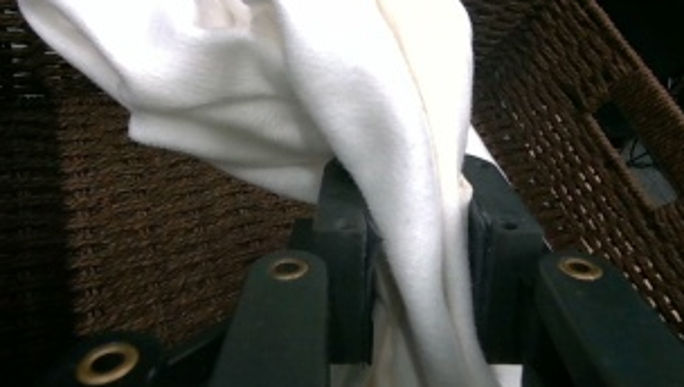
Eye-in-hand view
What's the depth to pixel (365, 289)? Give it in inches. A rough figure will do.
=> approximately 3 inches
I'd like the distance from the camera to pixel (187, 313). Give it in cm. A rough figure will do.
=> approximately 25 centimeters
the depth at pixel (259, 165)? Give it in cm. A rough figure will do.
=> approximately 12 centimeters
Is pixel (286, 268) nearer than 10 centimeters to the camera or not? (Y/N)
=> Y
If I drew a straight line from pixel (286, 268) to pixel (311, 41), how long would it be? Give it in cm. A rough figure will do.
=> approximately 4 centimeters
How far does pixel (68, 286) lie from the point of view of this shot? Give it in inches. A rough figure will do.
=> approximately 9 inches
